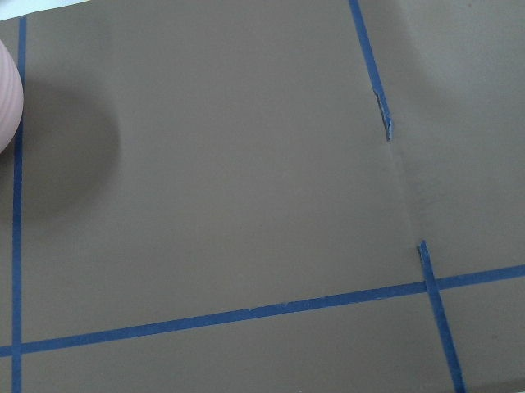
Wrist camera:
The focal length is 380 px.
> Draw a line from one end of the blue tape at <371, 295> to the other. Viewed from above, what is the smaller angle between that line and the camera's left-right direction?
About 9°
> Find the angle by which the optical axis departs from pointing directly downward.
About 16°
